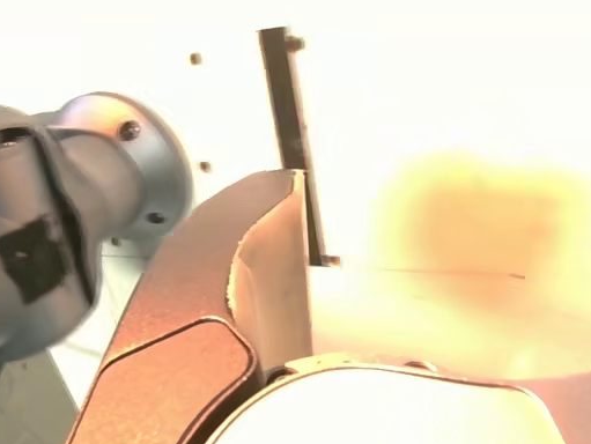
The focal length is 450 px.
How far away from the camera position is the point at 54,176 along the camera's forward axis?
22.4 cm

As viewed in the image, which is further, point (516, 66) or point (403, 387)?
point (516, 66)

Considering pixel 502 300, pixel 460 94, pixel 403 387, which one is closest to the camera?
pixel 403 387

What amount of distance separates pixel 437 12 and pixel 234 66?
0.11 meters

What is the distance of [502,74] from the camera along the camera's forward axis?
21.8 centimetres

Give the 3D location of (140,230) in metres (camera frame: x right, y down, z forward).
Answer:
(-0.108, 0.006, 0.314)

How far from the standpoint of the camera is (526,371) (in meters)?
0.29

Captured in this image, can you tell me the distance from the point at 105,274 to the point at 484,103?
12.21 inches

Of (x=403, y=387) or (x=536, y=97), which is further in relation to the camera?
(x=536, y=97)

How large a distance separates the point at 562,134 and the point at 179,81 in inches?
8.41

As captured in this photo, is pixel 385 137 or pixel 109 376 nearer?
pixel 109 376

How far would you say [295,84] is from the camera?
25.1cm

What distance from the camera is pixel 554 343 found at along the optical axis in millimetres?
279

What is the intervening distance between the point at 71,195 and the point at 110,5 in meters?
0.12

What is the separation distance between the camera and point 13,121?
0.21 metres

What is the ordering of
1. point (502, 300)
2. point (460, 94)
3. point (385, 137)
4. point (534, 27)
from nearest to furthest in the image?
point (534, 27) → point (460, 94) → point (385, 137) → point (502, 300)

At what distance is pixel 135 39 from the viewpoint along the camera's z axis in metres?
0.27

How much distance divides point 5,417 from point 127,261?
272.7 centimetres

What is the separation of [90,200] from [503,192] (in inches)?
8.91

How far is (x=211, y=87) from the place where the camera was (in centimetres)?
26.7

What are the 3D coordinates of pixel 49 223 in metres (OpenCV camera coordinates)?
(-0.120, 0.001, 0.220)

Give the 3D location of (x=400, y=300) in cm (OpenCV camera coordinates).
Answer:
(7.0, 5.2, 29.8)

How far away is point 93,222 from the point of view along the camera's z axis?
249 mm
